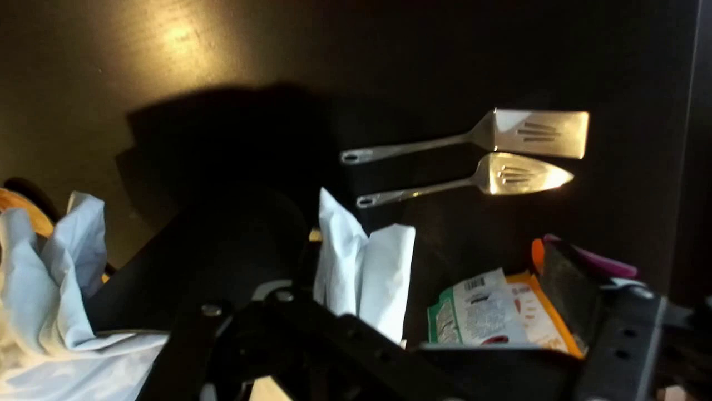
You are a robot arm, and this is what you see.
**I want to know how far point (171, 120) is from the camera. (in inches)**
18.5 inches.

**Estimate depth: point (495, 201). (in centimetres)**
54.4 centimetres.

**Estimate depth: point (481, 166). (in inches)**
20.1 inches.

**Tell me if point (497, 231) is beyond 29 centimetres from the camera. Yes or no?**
Yes.

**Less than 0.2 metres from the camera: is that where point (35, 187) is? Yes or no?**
No.

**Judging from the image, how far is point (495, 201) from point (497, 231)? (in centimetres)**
5.5 centimetres.

